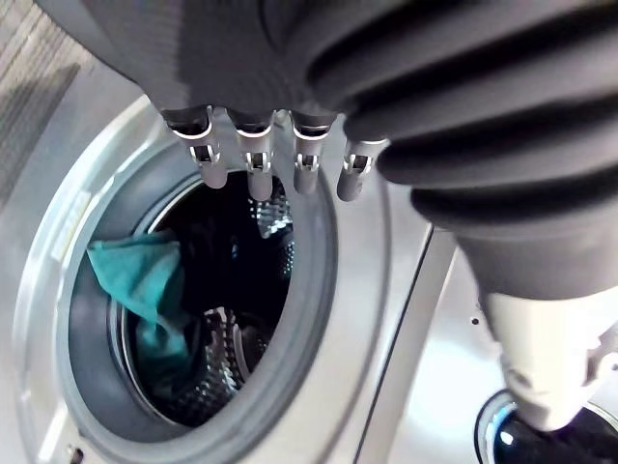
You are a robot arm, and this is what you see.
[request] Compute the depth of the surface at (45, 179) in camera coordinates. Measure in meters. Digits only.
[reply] 0.400
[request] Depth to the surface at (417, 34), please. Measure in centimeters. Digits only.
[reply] 4.5
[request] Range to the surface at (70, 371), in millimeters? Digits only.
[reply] 292
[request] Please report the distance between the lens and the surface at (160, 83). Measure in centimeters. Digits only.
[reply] 7.6
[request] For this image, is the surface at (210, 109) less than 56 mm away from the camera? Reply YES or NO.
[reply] NO
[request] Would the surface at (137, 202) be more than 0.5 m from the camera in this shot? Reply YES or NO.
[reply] NO
